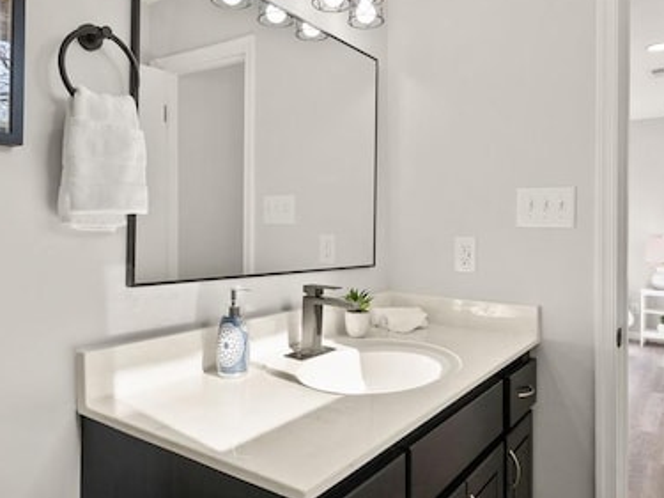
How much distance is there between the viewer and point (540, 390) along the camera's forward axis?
1713 millimetres

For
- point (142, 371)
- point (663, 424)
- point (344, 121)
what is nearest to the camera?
point (142, 371)

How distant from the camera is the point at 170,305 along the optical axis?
1.25 m

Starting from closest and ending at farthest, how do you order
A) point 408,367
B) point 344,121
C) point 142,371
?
1. point 142,371
2. point 408,367
3. point 344,121

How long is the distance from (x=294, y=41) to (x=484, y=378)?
43.5 inches

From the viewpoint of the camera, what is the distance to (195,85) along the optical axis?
131 cm

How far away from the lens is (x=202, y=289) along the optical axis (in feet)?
4.37

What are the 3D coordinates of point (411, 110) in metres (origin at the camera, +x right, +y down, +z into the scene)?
(0.29, -0.51, 1.96)

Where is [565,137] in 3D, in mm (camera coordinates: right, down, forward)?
(720, -345, 1645)

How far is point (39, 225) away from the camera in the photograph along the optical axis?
1004 mm

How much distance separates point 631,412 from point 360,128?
2998mm

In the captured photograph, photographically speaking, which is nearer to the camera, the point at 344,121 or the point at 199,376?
the point at 199,376

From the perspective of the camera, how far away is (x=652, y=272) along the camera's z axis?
5.71 m

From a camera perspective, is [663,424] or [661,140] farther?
[661,140]

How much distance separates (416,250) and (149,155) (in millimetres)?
1079

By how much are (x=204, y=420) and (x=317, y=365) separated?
485 mm

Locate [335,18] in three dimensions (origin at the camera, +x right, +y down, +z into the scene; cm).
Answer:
(1, -77, 178)

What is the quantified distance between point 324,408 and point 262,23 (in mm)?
1066

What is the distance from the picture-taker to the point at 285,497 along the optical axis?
75 cm

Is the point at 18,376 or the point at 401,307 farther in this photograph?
the point at 401,307

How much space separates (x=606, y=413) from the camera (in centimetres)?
159

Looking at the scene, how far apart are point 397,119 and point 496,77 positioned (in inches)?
15.2

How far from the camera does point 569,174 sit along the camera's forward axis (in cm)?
164
